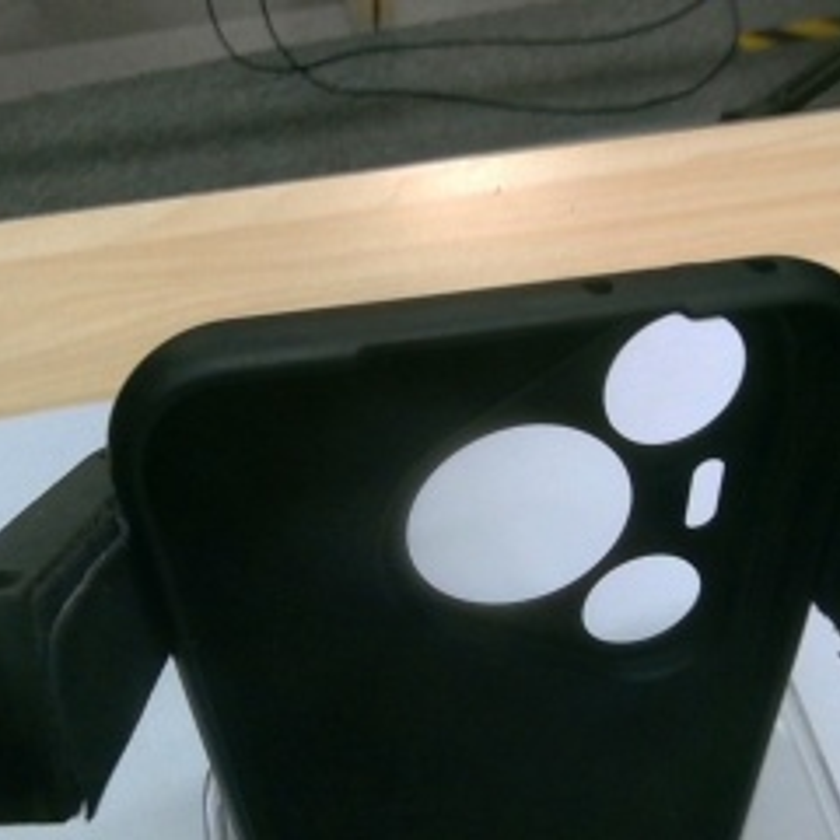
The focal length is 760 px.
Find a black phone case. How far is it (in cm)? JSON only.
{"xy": [414, 712], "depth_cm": 9.4}
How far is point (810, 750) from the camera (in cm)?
19.4
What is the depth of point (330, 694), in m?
0.090
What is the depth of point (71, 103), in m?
1.264
